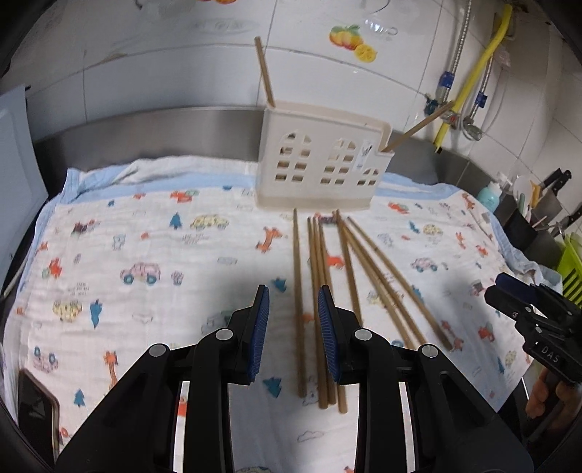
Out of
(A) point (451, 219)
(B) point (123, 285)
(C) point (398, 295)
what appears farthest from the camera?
(A) point (451, 219)

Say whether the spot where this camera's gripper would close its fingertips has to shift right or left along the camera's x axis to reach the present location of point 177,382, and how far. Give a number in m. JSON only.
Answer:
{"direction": "left", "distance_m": 0.044}

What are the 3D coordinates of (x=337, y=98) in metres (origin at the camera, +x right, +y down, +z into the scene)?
(0.081, -0.253, 0.355)

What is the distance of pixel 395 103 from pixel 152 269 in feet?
1.69

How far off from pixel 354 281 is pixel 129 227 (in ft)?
0.96

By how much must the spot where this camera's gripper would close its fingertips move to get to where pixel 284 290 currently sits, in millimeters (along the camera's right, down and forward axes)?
(-9, 23, 97)

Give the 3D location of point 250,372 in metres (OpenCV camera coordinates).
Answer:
(-0.016, 0.050, 0.070)

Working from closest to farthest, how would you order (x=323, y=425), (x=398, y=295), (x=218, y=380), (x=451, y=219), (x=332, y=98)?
1. (x=218, y=380)
2. (x=323, y=425)
3. (x=398, y=295)
4. (x=332, y=98)
5. (x=451, y=219)

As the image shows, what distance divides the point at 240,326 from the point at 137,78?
1.303ft

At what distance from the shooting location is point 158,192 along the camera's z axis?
0.30 metres

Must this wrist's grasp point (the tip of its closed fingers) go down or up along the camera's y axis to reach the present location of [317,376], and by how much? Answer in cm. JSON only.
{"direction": "down", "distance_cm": 8.9}

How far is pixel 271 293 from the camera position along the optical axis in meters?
0.22

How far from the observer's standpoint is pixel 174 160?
312 millimetres

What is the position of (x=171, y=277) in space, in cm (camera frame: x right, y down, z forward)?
(-12.7, 4.5, 20.8)

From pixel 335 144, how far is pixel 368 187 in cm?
10.7

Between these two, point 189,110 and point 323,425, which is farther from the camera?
point 189,110

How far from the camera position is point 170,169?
312 millimetres

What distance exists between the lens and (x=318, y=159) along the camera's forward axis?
271 mm

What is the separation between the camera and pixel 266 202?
1.018 feet

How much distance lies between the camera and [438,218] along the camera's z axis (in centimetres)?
40.7

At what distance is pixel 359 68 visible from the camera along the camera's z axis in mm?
315

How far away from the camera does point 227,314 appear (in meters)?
0.20

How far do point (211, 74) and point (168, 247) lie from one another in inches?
10.81

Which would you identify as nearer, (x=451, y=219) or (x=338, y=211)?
(x=338, y=211)

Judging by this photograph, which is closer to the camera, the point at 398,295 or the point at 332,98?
the point at 398,295

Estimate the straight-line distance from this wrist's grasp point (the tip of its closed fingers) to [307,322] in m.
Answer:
0.09

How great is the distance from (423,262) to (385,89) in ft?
1.10
